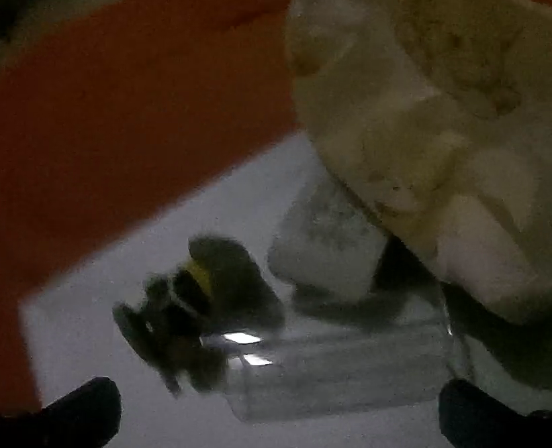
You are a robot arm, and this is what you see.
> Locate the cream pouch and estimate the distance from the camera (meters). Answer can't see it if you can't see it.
(474,135), 0.155 m
